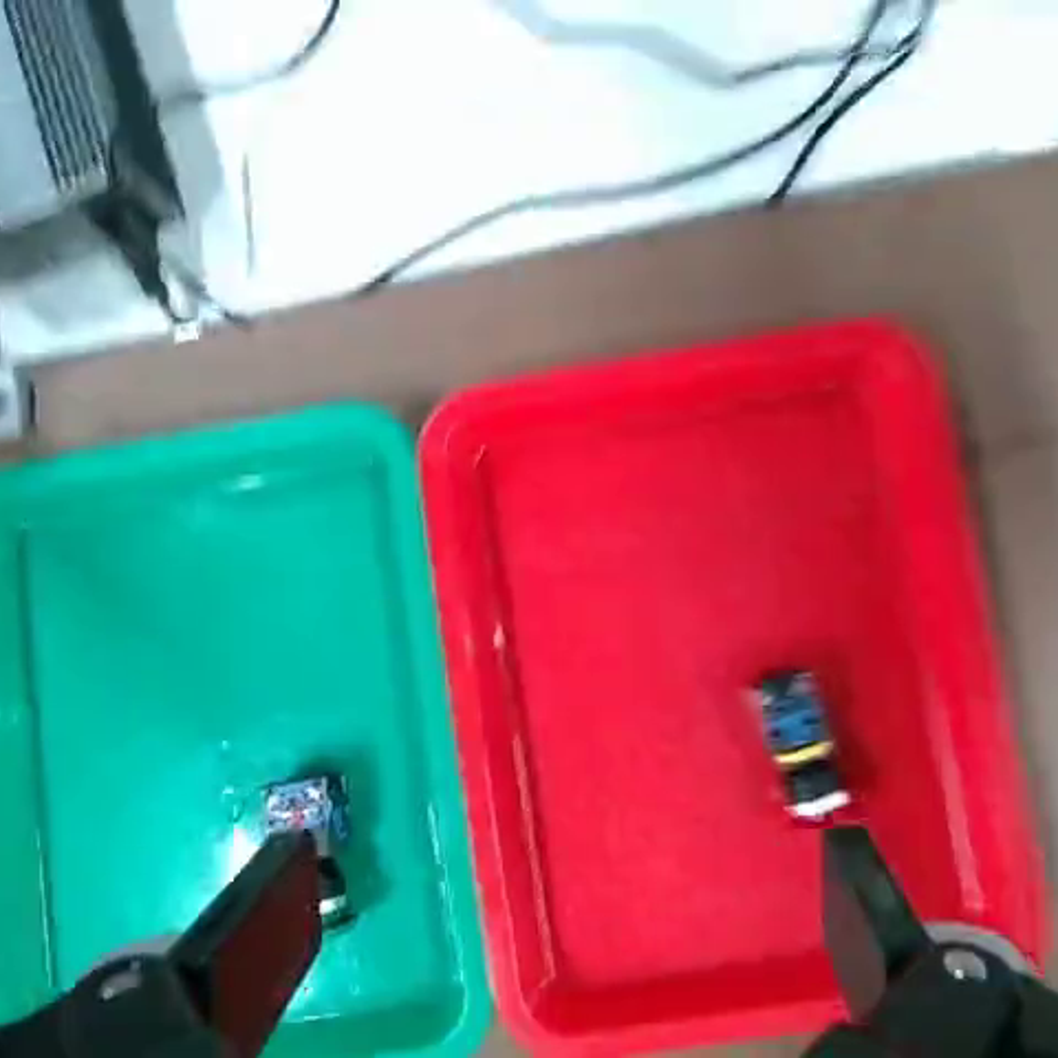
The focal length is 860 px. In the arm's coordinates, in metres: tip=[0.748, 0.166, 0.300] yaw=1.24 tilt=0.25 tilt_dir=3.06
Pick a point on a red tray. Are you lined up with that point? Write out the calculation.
Red tray: pixel (662, 530)
Going straight down, the gripper lands at: (646, 705)
Offset right in the picture ≈ 0.010 m
Offset up in the picture ≈ 0.091 m
Picture right, in the arm's axes = (cos(yaw), sin(yaw)) = (cos(1.24), sin(1.24)) = (0.325, 0.946)
Picture up, in the arm's axes = (-sin(yaw), cos(yaw)) = (-0.946, 0.325)
Move = offset right · picture right + offset up · picture up = 0.010 · (0.325, 0.946) + 0.091 · (-0.946, 0.325) = (-0.083, 0.039) m
New position = tip + move = (0.748, 0.166) + (-0.083, 0.039) = (0.665, 0.205) m
Distance to move = √((-0.083)² + 0.039²) = 0.092 m
Lined up (within 0.02 m)? 0.092 ≥ 0.02, so no
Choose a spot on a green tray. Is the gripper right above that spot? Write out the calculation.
Green tray: pixel (188, 618)
Going straight down, the gripper lands at: (646, 705)
Offset right in the picture ≈ -0.248 m
Offset up in the picture ≈ 0.048 m
Picture right, in the arm's axes = (cos(yaw), sin(yaw)) = (cos(1.24), sin(1.24)) = (0.325, 0.946)
Picture up, in the arm's axes = (-sin(yaw), cos(yaw)) = (-0.946, 0.325)
Move = offset right · picture right + offset up · picture up = -0.248 · (0.325, 0.946) + 0.048 · (-0.946, 0.325) = (-0.126, -0.219) m
New position = tip + move = (0.748, 0.166) + (-0.126, -0.219) = (0.622, -0.053) m
Distance to move = √((-0.126)² + (-0.219)²) = 0.253 m
Lined up (within 0.02 m)? 0.253 ≥ 0.02, so no
